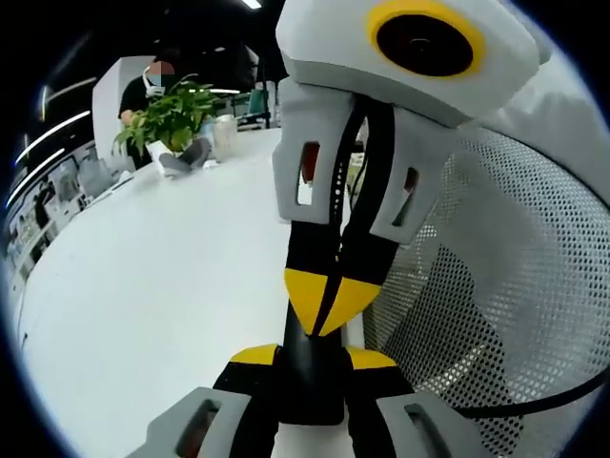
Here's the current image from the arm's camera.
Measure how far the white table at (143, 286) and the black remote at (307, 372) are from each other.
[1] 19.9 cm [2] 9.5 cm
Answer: 1
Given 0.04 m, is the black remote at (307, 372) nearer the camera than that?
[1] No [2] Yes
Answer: 1
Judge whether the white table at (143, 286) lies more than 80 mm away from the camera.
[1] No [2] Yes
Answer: 2
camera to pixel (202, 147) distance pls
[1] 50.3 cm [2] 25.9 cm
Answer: 1
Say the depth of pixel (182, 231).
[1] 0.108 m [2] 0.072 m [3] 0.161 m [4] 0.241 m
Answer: 4
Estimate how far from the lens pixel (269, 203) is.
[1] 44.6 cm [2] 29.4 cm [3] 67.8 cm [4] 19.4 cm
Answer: 2
